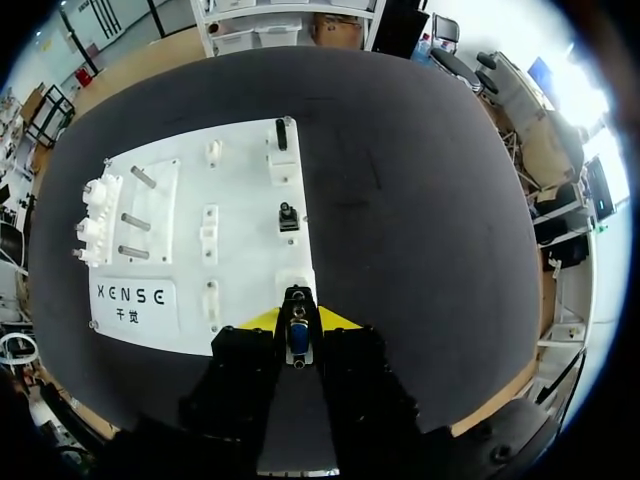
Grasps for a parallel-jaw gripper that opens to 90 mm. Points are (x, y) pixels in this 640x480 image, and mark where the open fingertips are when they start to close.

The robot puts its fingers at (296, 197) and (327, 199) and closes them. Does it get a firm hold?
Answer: No

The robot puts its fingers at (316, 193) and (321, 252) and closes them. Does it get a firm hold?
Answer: No

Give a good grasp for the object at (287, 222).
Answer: [[268, 224], [311, 222]]

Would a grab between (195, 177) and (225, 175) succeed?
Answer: No

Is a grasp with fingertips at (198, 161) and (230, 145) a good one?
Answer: Yes

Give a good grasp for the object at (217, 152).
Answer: [[201, 153], [230, 152]]

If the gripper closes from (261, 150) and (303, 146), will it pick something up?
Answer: Yes

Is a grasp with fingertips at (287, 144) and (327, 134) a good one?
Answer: No

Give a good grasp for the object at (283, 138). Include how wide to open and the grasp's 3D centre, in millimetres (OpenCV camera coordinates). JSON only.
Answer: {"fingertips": [[256, 152], [308, 142]], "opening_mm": 50, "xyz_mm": [-25, -82, 188]}

